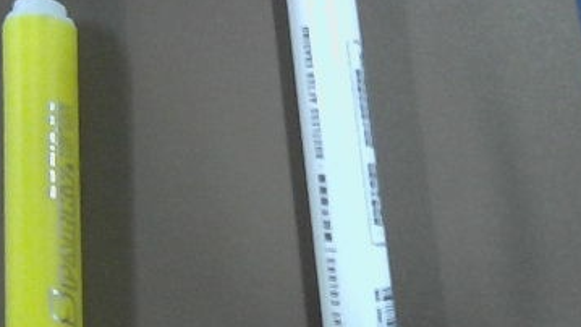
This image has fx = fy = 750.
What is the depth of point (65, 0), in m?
0.179
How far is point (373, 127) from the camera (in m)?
0.173
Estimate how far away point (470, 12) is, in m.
0.177
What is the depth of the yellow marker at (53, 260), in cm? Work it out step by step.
Real span ≈ 1.5 cm
Opposite edges: (6, 261), (80, 260)
Span in the image = sqrt((80 - 6)^2 + (261 - 260)^2) = 74 px
Distance from the camera = focal length * real span / span in the image = 750 * 1.5 / 74 = 15.2 cm
